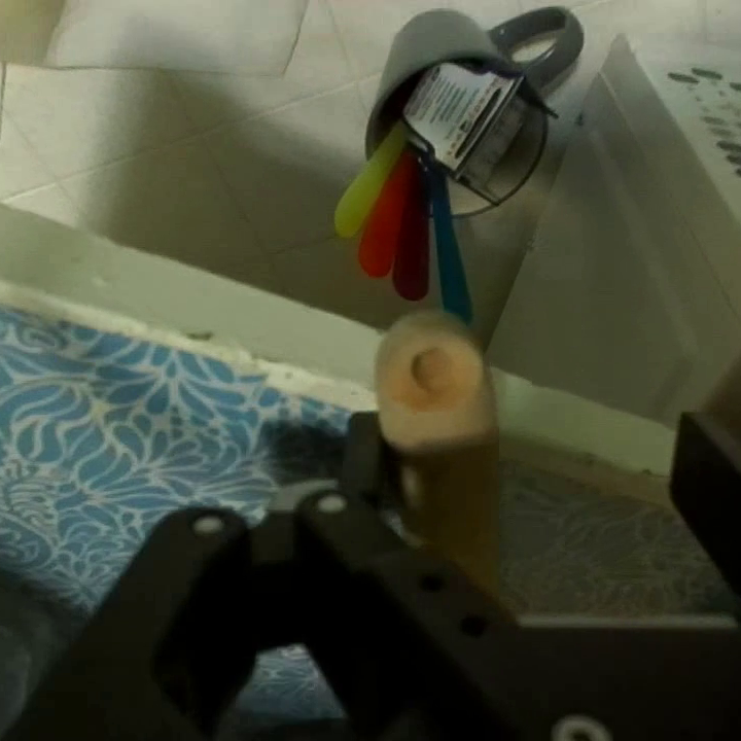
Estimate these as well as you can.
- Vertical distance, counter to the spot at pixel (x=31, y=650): 377 mm.
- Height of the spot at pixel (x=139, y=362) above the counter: 364 mm.
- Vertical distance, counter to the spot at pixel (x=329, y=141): 0 mm.
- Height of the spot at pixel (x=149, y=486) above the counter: 364 mm.
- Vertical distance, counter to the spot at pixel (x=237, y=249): 0 mm.
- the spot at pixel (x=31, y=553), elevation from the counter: 364 mm.
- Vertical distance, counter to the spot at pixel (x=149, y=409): 364 mm.
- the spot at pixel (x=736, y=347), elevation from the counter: 256 mm.
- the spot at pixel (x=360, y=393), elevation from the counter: 363 mm.
